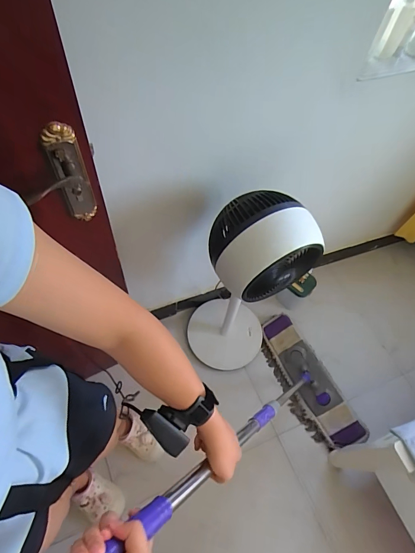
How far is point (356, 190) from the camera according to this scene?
1349 mm

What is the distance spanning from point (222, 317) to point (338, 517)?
802mm

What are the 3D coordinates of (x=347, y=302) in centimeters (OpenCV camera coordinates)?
(60.6, 11.1, 153.0)

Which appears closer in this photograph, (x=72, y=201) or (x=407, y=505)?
(x=72, y=201)

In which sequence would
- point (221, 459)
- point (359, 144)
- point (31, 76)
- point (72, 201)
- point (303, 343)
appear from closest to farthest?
point (31, 76) < point (221, 459) < point (72, 201) < point (359, 144) < point (303, 343)

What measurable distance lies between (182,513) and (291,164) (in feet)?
4.213

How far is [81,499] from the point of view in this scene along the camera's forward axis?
1.084m

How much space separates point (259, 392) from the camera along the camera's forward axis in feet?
4.470

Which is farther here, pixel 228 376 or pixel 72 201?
pixel 228 376

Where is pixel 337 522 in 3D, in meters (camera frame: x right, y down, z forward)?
(0.441, 0.837, 1.202)

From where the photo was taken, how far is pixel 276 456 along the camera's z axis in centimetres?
127.3

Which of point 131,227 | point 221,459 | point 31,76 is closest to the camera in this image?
point 31,76

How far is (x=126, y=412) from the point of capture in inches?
47.19

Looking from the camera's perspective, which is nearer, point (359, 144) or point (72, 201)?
point (72, 201)

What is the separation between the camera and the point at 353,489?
1230mm

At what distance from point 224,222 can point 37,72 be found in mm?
476

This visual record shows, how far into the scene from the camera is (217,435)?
0.506 m

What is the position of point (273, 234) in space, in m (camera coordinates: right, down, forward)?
(0.138, -0.089, 0.738)

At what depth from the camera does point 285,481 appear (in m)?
1.237

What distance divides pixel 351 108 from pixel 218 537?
1410mm

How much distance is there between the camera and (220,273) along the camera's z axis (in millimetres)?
827

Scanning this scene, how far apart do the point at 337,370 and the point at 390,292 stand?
0.392m

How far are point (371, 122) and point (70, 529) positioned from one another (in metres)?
1.578
